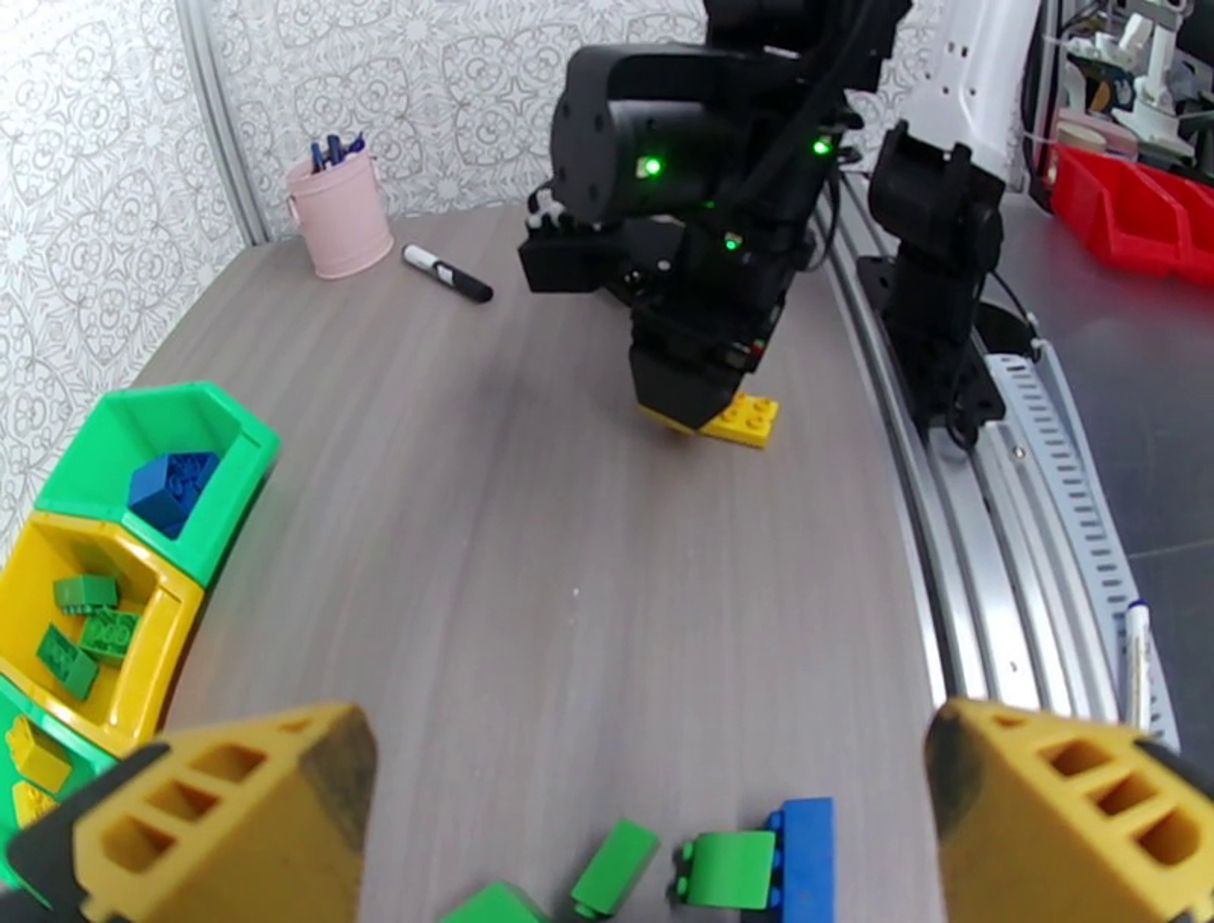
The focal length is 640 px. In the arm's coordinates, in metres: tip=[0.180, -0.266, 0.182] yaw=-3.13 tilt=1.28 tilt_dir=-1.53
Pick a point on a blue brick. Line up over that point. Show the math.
Blue brick: at (801, 856)
Where the gripper would land: (681, 868)
Offset right in the picture ≈ 0.045 m
Offset up in the picture ≈ -0.003 m
Picture right, in the arm's axes = (cos(yaw), sin(yaw)) = (cos(-3.13), sin(-3.13)) = (-1.000, -0.012)
Picture up, in the arm's axes = (-sin(yaw), cos(yaw)) = (0.012, -1.000)
Move = offset right × picture right + offset up × picture up = 0.045 × (-1.000, -0.012) + (-0.003) × (0.012, -1.000) = (-0.045, 0.002) m
Goal = tip + move = (0.180, -0.266) + (-0.045, 0.002) = (0.135, -0.264) m
Distance to move = √((-0.045)² + 0.002²) = 0.045 m
Lined up to begin with (within 0.02 m)? 0.045 ≥ 0.02, so no
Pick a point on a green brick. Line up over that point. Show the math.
Green brick: at (726, 869)
Where the gripper would land: (681, 868)
Offset right in the picture ≈ 0.017 m
Offset up in the picture ≈ -0.004 m
Picture right, in the arm's axes = (cos(yaw), sin(yaw)) = (cos(-3.13), sin(-3.13)) = (-1.000, -0.012)
Picture up, in the arm's axes = (-sin(yaw), cos(yaw)) = (0.012, -1.000)
Move = offset right × picture right + offset up × picture up = 0.017 × (-1.000, -0.012) + (-0.004) × (0.012, -1.000) = (-0.017, 0.004) m
Goal = tip + move = (0.180, -0.266) + (-0.017, 0.004) = (0.163, -0.262) m
Distance to move = √((-0.017)² + 0.004²) = 0.017 m
Lined up to begin with (within 0.02 m)? 0.017 < 0.02, so yes
